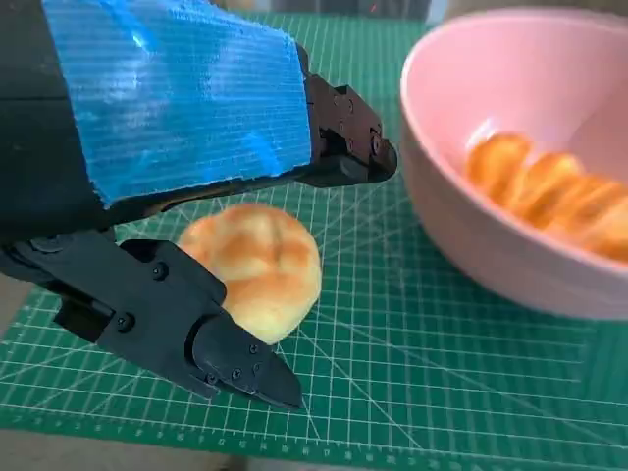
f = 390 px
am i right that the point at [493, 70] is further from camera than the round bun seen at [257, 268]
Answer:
yes
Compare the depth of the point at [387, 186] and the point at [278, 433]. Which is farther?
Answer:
My answer is the point at [387, 186].
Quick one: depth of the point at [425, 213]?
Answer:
I'd say 7.2 inches.
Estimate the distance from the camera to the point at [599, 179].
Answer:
The camera is 8.1 inches from the point at [599, 179].
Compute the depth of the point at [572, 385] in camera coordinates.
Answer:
Roughly 7.6 inches from the viewpoint.
